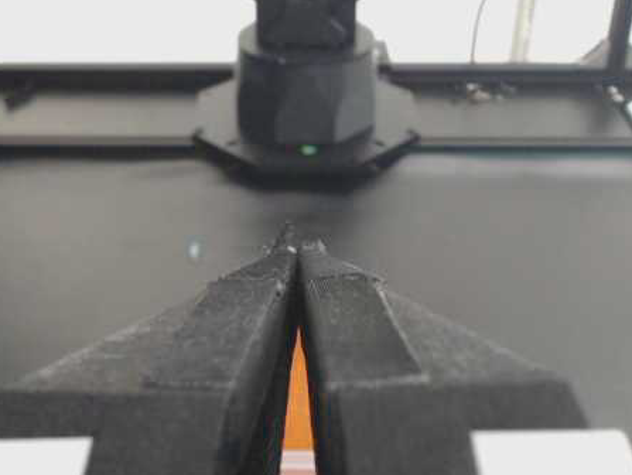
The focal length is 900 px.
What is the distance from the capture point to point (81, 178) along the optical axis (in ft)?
2.651

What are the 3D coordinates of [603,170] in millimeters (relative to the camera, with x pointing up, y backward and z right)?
(62, -832, 266)

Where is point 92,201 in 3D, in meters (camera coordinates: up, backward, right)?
(0.031, -0.774, -0.192)

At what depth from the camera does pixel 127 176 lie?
0.814 m

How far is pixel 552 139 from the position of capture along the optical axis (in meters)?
0.869

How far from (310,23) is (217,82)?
0.265 metres

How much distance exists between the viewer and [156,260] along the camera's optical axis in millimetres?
694

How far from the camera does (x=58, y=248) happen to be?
27.88 inches

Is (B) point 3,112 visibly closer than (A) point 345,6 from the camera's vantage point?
No

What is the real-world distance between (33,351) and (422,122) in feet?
1.586

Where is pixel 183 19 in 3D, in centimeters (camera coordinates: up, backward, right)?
(31.4, -129.0, -19.1)

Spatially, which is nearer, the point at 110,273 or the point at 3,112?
the point at 110,273

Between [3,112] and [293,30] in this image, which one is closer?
[293,30]

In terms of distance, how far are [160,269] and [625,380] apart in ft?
1.117

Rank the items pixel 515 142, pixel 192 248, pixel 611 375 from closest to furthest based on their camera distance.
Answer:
1. pixel 611 375
2. pixel 192 248
3. pixel 515 142

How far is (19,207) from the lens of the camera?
76.5cm

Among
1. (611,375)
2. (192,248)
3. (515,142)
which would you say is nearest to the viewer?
(611,375)

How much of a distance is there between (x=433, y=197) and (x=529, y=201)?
8.3 centimetres

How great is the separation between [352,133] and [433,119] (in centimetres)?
13.1

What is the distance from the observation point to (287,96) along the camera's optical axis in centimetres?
79.8

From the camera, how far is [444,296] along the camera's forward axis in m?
0.656

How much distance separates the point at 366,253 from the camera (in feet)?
2.316

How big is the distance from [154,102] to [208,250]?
0.316 m
